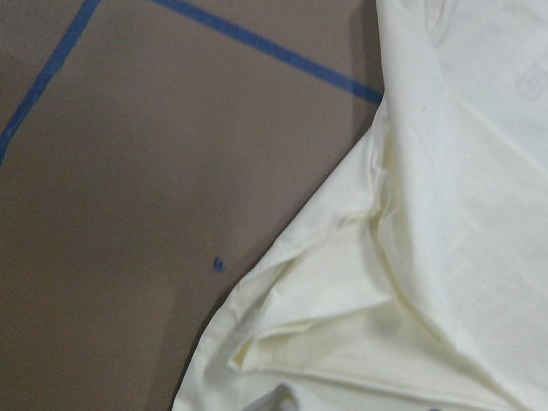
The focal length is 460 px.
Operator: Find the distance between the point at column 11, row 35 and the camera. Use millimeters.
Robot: 301 millimeters.
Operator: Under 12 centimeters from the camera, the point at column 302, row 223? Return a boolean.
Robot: False
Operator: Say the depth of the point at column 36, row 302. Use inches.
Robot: 10.5 inches.
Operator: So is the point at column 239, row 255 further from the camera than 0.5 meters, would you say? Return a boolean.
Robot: False
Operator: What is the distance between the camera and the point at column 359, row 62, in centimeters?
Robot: 33.3 centimeters.
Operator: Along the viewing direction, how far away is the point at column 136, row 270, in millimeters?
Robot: 278 millimeters.
